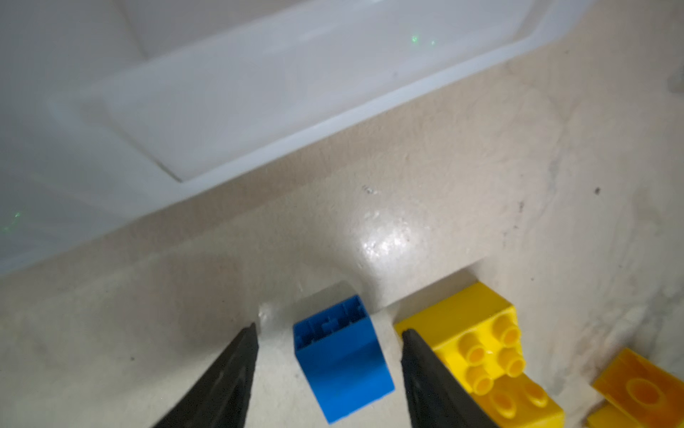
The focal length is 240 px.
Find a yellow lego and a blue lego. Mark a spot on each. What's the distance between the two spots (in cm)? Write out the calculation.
Yellow lego: pixel (469, 329), depth ≈ 9.9 cm
Blue lego: pixel (338, 352), depth ≈ 9.0 cm
Offset in the image plane ≈ 5.5 cm
Depth offset = 9.9 - 9.0 = 0.9 cm
Straight-line distance = √(offset in the image plane² + depth offset²) = √(5.5² + 0.9²) = 5.6 cm
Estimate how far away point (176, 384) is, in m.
0.10
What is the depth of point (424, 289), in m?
0.11
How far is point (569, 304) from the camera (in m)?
0.13
